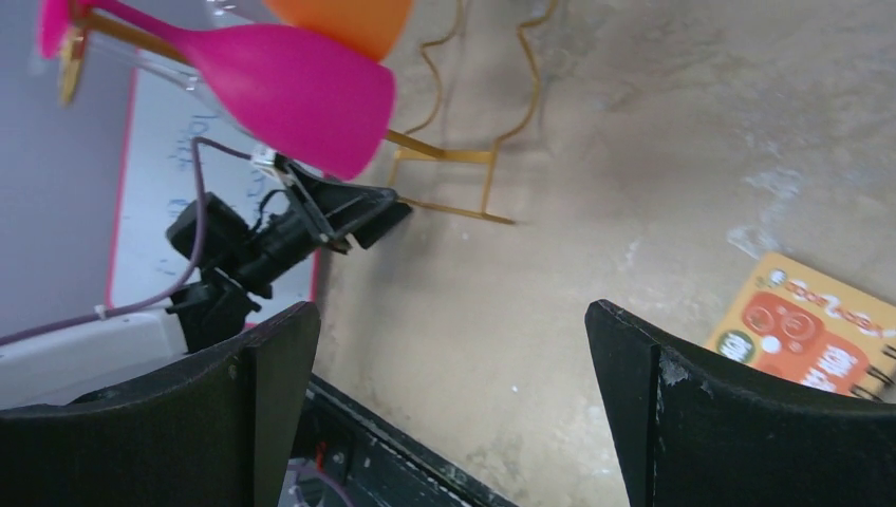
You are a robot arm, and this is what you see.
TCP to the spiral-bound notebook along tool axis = 48 millimeters
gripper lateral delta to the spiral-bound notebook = right 198 millimeters
